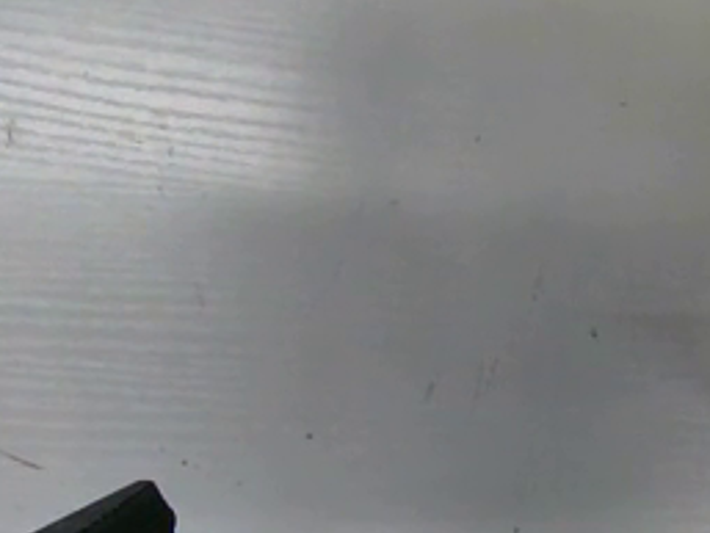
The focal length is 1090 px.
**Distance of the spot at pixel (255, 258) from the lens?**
0.308 m

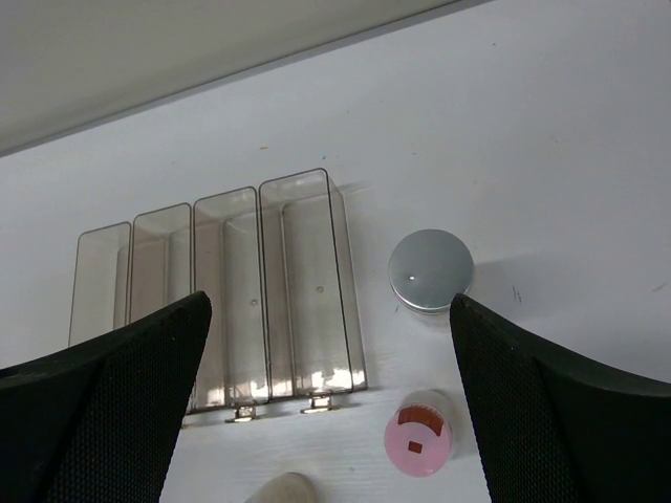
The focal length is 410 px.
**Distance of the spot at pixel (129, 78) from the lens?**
0.579 m

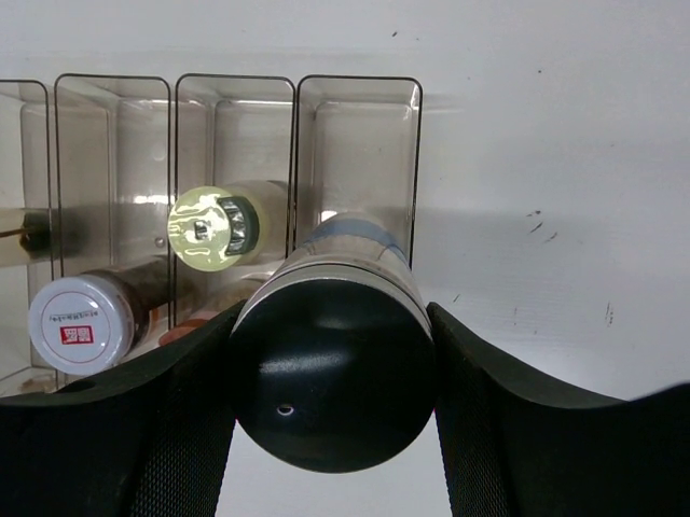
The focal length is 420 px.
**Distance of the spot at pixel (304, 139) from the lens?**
0.326 m

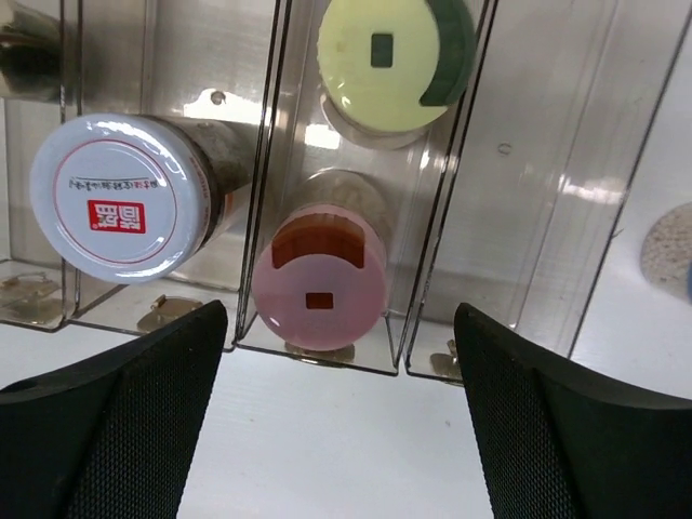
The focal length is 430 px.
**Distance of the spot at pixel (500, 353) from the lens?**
0.100 m

